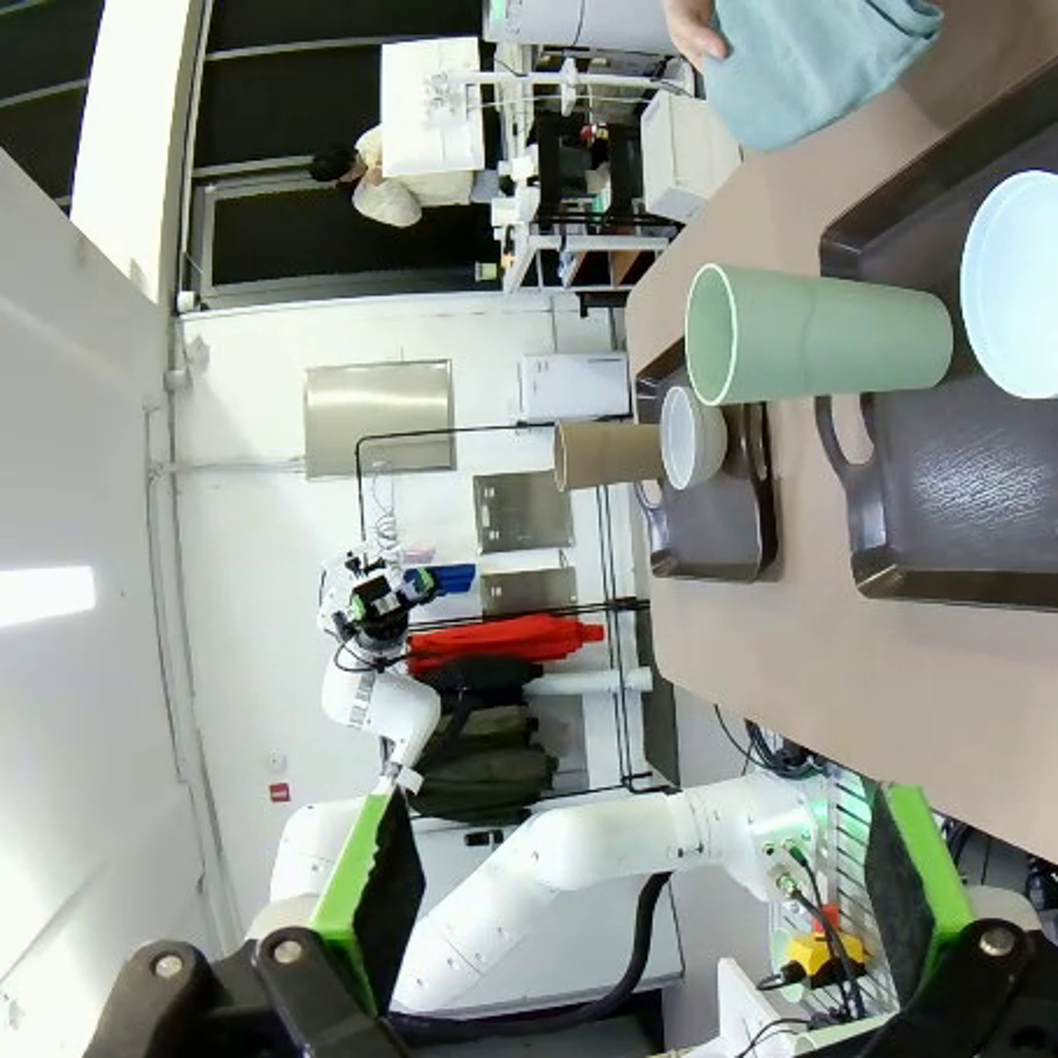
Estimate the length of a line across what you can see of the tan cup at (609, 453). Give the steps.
True size ≈ 7.3 cm
Opposite edges: (609, 422), (609, 483)
Size in pixels = 483 - 422 = 61 px
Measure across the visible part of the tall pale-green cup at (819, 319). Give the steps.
True size ≈ 7.1 cm
Opposite edges: (819, 278), (819, 395)
Size in pixels = 395 - 278 = 117 px
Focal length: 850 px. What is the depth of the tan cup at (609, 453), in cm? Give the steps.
Depth = focal length × true size / size in pixels = 850 × 7.3 / 61 = 101.7 cm
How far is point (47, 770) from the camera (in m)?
2.673
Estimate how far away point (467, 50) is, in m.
3.665
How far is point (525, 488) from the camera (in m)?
5.189
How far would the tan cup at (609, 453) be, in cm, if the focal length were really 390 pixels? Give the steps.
Depth = focal length × true size / size in pixels = 390 × 7.3 / 61 = 46.7 cm
